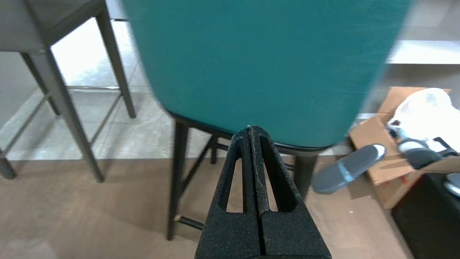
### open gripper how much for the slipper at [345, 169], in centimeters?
9.4cm

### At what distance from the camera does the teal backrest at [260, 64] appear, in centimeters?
30.5cm

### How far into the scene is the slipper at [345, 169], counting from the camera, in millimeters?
952mm

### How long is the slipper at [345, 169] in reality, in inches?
11.7in

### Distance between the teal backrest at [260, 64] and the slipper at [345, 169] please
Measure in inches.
30.7in

